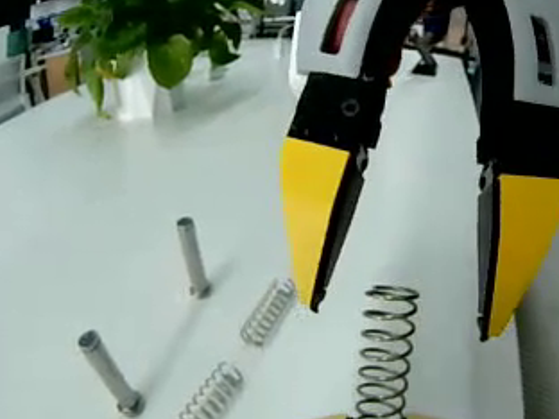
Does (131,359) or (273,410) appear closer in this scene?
(273,410)

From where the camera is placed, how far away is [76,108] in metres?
0.84

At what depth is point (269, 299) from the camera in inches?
9.48

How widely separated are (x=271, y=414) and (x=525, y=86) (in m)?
0.19

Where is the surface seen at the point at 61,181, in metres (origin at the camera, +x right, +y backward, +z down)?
(-0.302, -0.458, -0.045)

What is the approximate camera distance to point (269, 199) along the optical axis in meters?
0.37

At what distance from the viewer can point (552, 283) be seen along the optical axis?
21.0 cm

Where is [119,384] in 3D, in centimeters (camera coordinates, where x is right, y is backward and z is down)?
(-8.9, -17.1, 8.6)

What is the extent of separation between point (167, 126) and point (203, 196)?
274 mm

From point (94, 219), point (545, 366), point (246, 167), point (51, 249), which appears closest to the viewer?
point (545, 366)

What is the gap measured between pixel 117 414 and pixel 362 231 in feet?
0.78

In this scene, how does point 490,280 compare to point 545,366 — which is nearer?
point 490,280

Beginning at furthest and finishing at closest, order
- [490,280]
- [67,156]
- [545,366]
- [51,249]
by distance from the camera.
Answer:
1. [67,156]
2. [51,249]
3. [545,366]
4. [490,280]

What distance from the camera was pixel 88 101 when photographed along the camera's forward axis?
2.924ft

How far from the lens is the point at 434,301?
240 millimetres

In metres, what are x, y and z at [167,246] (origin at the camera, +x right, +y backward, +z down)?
(-0.097, -0.316, 0.029)

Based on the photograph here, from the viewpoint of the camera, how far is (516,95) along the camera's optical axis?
0.09m

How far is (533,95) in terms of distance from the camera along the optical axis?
0.289 ft

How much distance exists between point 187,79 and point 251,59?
32.6 cm

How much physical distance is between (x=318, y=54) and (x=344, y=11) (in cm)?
1.8

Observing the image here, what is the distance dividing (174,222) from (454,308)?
25.2 centimetres

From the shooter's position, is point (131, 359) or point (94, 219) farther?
point (94, 219)

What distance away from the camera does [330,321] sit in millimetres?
234
